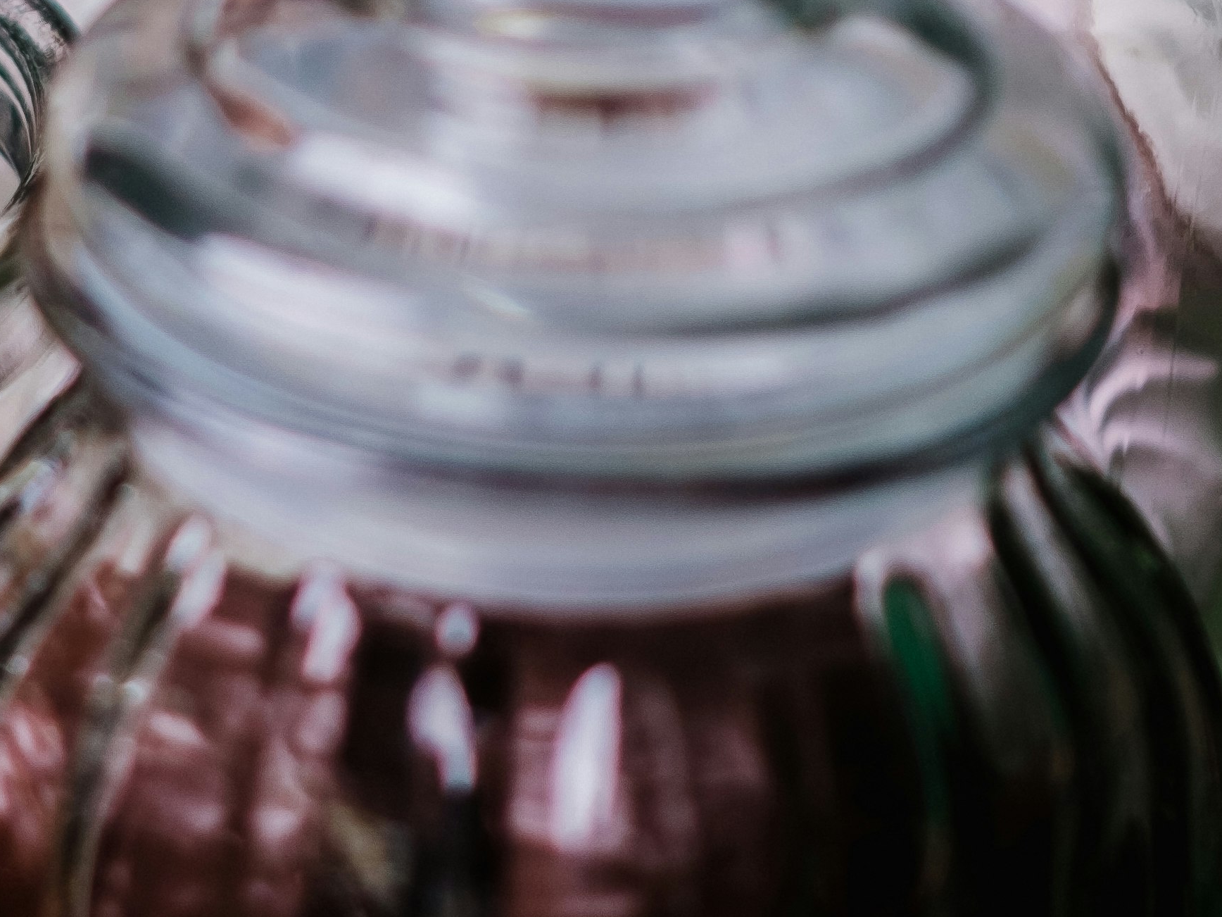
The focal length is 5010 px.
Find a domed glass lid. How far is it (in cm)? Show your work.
Position in the image: (577, 140)
Edge pixels: (59, 123), (1112, 165)
Apparent size = √((1112 - 59)² + (165 - 123)²) = 1054 px
Actual size ≈ 8.7 cm
Depth = focal length · actual size / apparent size = 5010 · 8.7 / 1054 = 41.4 cm
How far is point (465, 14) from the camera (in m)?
0.41
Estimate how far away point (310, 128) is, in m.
0.42
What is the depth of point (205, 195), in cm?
42.0
